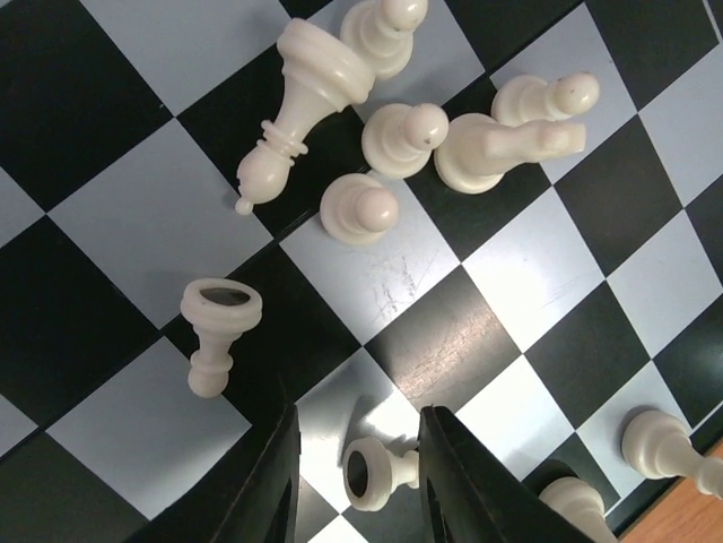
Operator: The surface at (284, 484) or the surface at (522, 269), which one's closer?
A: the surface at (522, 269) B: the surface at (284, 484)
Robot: B
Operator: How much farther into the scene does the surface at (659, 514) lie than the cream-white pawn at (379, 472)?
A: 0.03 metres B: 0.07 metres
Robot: B
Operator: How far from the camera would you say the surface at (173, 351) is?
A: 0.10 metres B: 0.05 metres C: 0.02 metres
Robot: A
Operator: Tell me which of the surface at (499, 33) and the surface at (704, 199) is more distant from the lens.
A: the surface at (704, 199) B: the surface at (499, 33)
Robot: A
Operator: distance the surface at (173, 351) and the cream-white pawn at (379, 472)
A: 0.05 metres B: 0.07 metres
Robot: A
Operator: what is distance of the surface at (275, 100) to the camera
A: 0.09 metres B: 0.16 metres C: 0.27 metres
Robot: A
